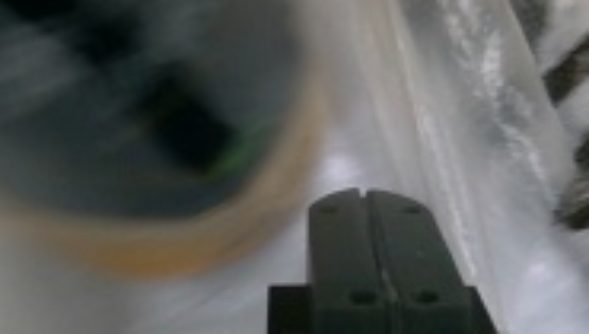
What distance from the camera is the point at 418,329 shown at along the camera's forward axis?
76mm

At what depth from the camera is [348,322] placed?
7.7 cm

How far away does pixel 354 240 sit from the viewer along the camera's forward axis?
9.4 centimetres

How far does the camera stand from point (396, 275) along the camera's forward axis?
84mm

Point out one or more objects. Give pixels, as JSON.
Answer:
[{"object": "bottle", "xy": [109, 93]}, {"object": "film", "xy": [520, 65]}]
